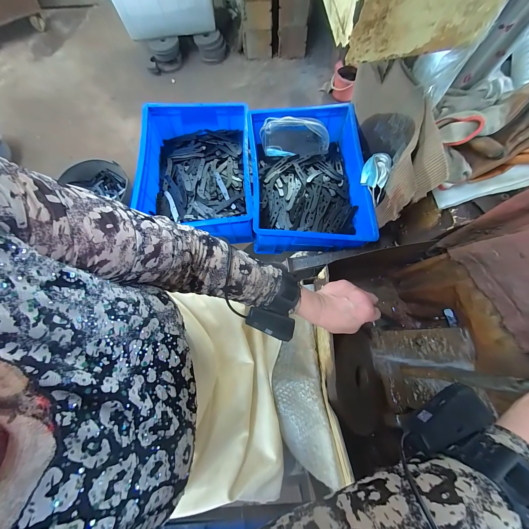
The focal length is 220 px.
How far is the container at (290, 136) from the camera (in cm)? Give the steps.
Edge pixels: (260, 138), (328, 134)
True size ≈ 20.9 cm
Apparent size = sqrt((328 - 260)^2 + (138 - 134)^2) = 68 px
Distance = focal length * true size / apparent size = 220 * 20.9 / 68 = 67.6 cm
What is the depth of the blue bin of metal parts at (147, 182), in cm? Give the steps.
Edge pixels: (230, 103), (230, 243)
True size ≈ 40.3 cm
Apparent size = 243 - 103 = 140 px
Distance = focal length * true size / apparent size = 220 * 40.3 / 140 = 63.3 cm
